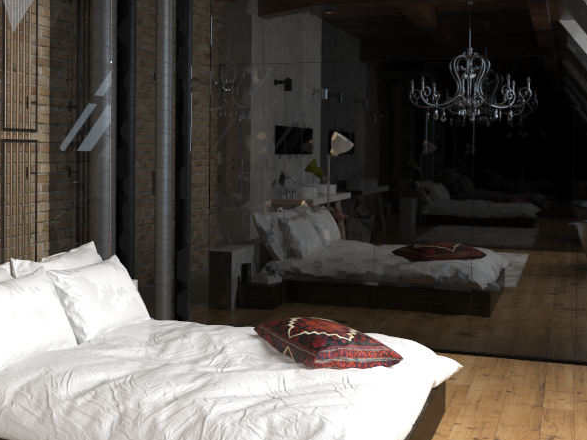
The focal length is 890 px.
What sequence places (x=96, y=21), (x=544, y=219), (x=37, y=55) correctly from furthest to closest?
(x=544, y=219), (x=96, y=21), (x=37, y=55)

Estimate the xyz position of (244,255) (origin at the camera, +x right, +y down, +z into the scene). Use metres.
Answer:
(-0.37, 0.26, 6.61)

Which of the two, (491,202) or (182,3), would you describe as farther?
(182,3)

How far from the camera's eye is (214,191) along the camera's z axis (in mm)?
6646

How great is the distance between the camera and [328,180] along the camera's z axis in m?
6.39

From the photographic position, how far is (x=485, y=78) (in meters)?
6.03

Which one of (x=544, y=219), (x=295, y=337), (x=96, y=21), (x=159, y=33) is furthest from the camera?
(x=159, y=33)

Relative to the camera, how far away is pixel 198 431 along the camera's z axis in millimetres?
3303

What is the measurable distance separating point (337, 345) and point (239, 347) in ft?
1.97

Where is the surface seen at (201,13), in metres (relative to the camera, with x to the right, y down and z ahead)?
(-0.69, -1.55, 6.57)

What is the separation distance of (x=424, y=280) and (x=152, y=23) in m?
2.80

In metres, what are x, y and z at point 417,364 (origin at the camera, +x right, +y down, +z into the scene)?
(0.58, 0.68, 4.33)

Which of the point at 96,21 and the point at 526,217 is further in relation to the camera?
the point at 526,217

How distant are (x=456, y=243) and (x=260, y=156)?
1525 millimetres

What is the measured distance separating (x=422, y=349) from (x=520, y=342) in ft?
5.50

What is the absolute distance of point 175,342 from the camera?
442 centimetres

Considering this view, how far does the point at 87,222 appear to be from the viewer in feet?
18.4

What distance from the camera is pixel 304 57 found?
6.37 metres

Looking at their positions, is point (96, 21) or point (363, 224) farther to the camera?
point (363, 224)

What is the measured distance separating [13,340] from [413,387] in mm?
1774

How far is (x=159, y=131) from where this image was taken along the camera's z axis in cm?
647

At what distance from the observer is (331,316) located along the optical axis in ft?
21.2

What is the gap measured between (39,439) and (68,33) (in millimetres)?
2750
